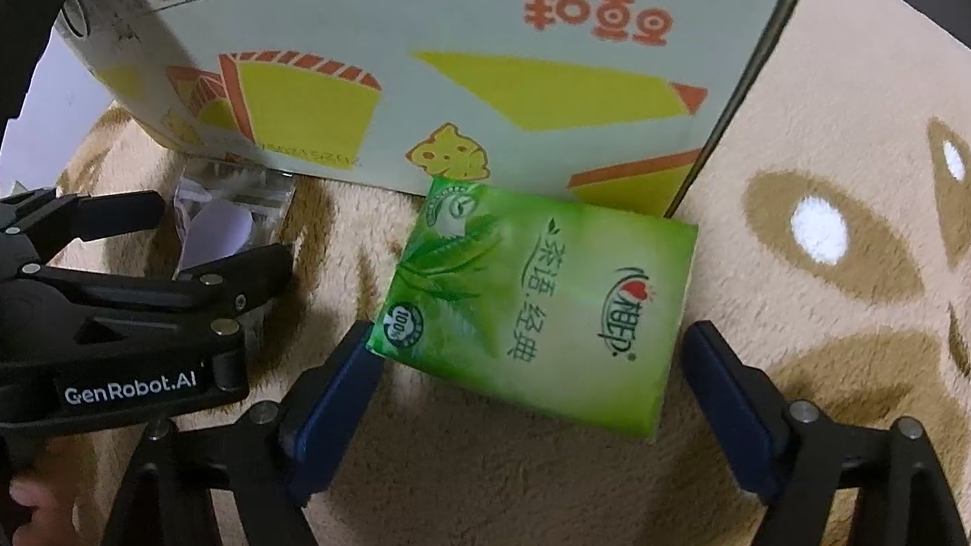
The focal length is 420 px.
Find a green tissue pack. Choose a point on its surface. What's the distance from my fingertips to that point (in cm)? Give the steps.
Where the fingertips would meet: pixel (537, 327), depth ≈ 12.9 cm
Green tissue pack: pixel (544, 305), depth ≈ 9.4 cm
Forward = object depth - fingertip depth = 9.4 - 12.9 = -3.5 cm
Right of the fingertips ≈ 0.1 cm
Down from the fingertips ≈ -1.5 cm
Straight-line distance = sqrt(forward^2 + right^2 + down^2) = sqrt((-3.5)^2 + 0.1^2 + (-1.5)^2) = 3.8 cm
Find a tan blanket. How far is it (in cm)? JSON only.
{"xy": [884, 204], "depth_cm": 13.3}
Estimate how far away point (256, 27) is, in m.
0.071
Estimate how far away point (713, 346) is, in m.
0.096
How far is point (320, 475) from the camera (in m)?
0.063
